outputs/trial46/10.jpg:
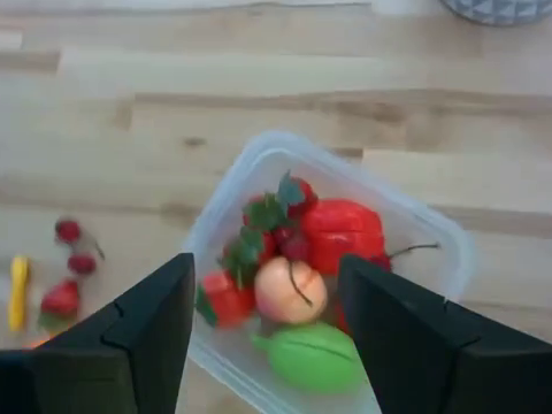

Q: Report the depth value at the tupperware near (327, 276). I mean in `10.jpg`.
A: approximately 288mm
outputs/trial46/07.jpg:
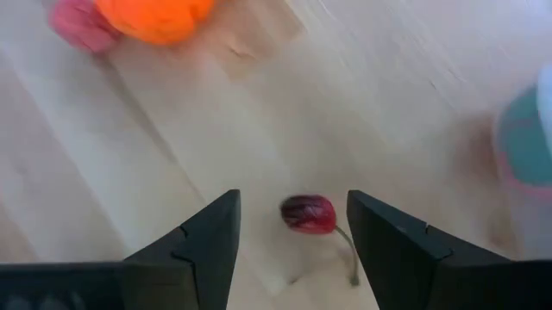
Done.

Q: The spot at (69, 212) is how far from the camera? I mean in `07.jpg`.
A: approximately 142mm
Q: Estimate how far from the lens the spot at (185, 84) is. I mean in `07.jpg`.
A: approximately 137mm
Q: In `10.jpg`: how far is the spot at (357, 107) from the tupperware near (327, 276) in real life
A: approximately 155mm
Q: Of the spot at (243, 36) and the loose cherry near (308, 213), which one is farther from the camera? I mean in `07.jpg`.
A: the spot at (243, 36)
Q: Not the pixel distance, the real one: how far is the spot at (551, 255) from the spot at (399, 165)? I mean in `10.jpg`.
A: approximately 132mm
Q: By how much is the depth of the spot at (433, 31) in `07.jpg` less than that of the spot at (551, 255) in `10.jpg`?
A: 183mm
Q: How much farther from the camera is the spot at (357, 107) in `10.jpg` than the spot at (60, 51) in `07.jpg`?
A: 197mm
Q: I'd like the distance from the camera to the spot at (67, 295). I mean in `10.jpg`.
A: approximately 312mm
